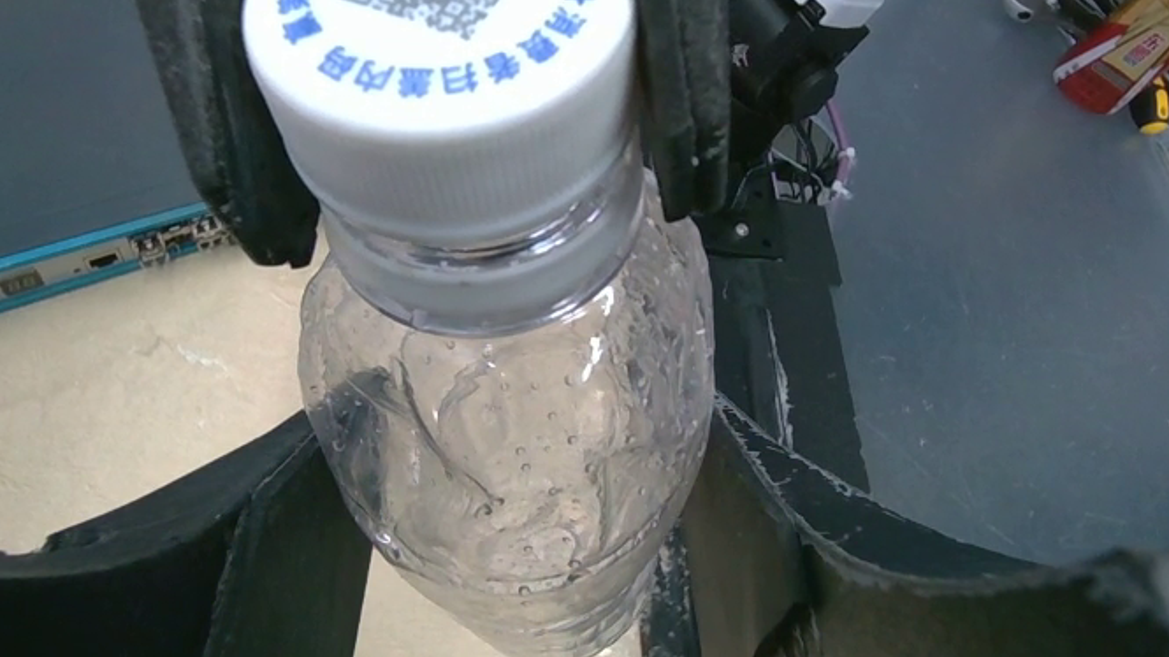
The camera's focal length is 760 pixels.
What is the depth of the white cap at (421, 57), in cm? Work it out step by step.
Physical size ≈ 2.7 cm
Opposite edges: (248, 57), (631, 57)
Size in the image = 631 - 248 = 383 px
Distance = focal length * physical size / size in the image = 760 * 2.7 / 383 = 5.4 cm
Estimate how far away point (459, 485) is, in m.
0.088
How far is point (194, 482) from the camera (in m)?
0.093
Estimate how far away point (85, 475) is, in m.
0.348
